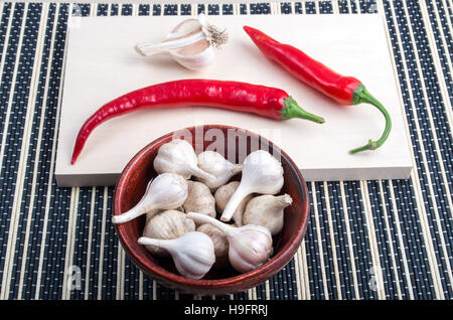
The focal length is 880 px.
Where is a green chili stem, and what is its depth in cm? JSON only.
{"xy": [372, 101], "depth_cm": 55.7}
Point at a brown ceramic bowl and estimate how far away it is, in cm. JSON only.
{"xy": [214, 276], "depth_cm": 48.5}
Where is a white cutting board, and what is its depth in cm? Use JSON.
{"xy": [243, 63], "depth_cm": 58.8}
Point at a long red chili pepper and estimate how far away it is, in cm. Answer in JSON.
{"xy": [197, 98], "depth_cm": 56.4}
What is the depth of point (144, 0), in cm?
64.5
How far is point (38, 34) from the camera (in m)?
0.616
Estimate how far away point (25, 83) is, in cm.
59.3
